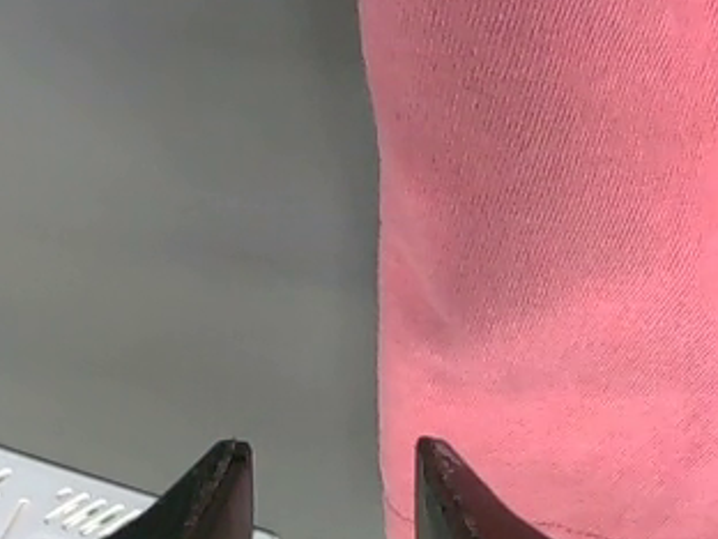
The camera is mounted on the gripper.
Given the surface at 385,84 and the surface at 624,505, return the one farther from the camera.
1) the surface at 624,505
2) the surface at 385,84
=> 1
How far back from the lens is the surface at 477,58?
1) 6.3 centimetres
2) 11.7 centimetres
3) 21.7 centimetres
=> 2
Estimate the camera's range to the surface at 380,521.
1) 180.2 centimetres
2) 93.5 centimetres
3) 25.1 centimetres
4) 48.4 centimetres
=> 3
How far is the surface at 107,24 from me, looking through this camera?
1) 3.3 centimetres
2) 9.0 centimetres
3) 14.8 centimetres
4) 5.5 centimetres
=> 3
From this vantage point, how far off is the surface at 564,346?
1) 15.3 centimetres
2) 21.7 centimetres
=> 1
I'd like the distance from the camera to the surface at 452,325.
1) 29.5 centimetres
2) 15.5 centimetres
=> 2
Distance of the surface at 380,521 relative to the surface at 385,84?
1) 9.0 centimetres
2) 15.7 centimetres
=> 2
